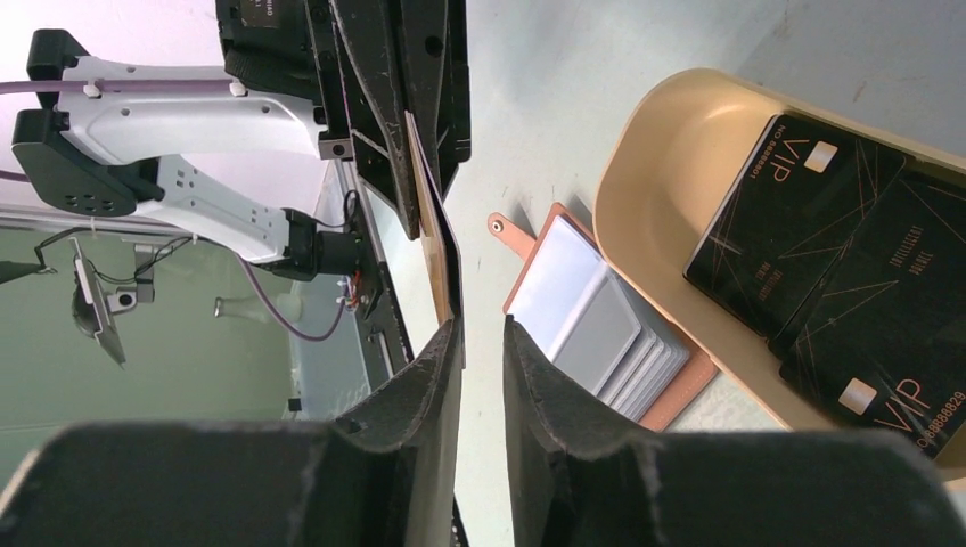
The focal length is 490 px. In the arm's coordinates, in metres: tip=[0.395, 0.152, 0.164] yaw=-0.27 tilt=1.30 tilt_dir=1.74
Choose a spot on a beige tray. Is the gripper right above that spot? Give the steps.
Beige tray: at (698, 119)
Going straight down, the gripper lands at: (705, 337)
Error right in the image ≈ -0.013 m
Error up in the image ≈ 0.114 m
Image right, in the arm's axes = (cos(yaw), sin(yaw)) = (cos(-0.27), sin(-0.27)) = (0.964, -0.267)
Image up, in the arm's axes = (-sin(yaw), cos(yaw)) = (0.267, 0.964)
Move = error right × image right + error up × image up = -0.013 × (0.964, -0.267) + 0.114 × (0.267, 0.964) = (0.018, 0.113) m
Goal = tip + move = (0.395, 0.152) + (0.018, 0.113) = (0.413, 0.265) m
Length of the move = √(0.018² + 0.113²) = 0.114 m
Lined up (within 0.02 m)? 0.114 ≥ 0.02, so no
